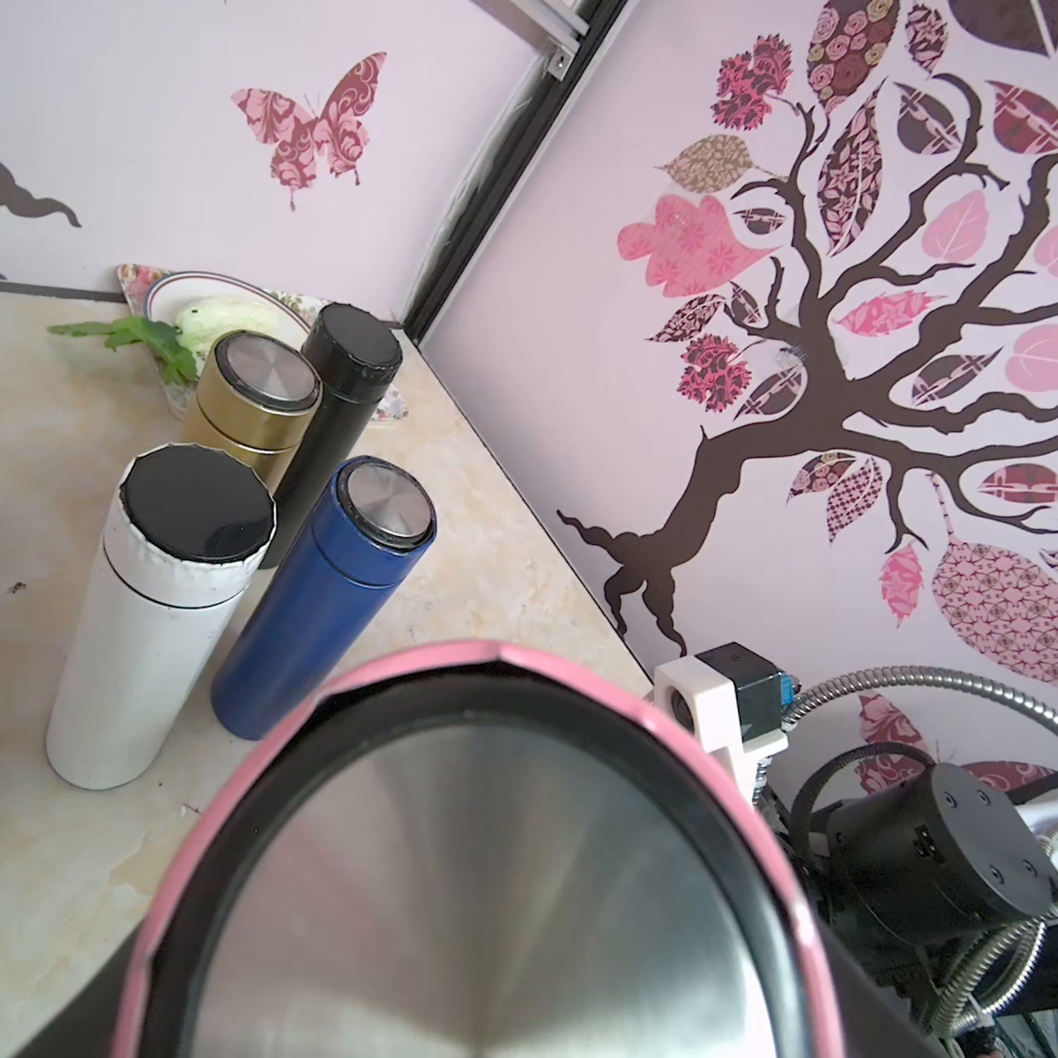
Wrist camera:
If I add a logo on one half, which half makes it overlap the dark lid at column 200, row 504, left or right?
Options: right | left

left

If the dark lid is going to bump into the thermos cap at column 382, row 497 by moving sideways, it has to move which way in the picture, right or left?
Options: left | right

right

